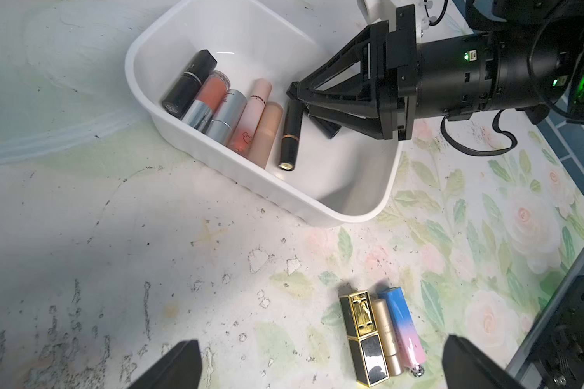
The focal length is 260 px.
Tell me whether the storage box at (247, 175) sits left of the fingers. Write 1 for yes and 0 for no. 1
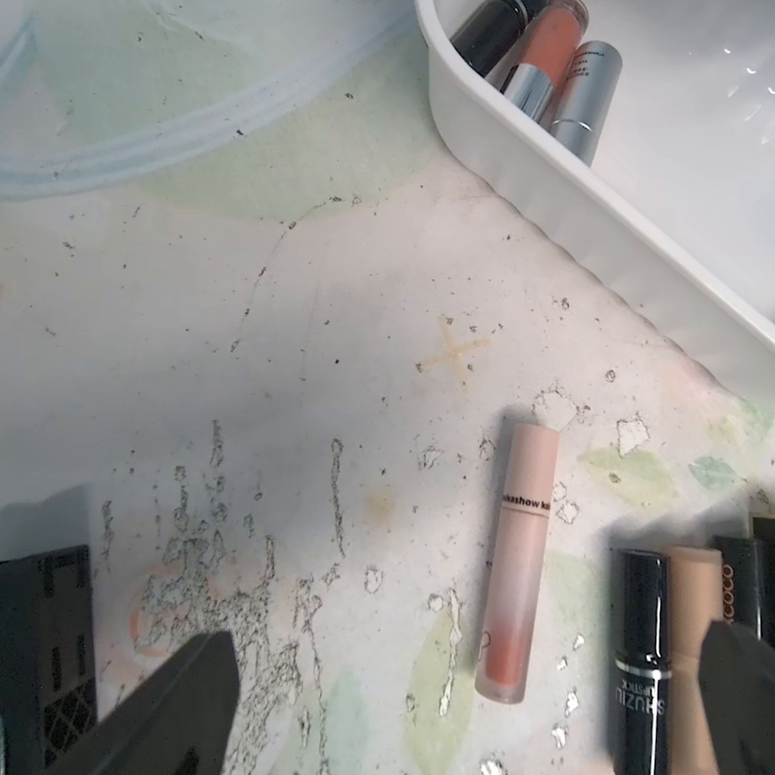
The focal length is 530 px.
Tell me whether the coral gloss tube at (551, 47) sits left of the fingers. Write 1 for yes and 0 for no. 0
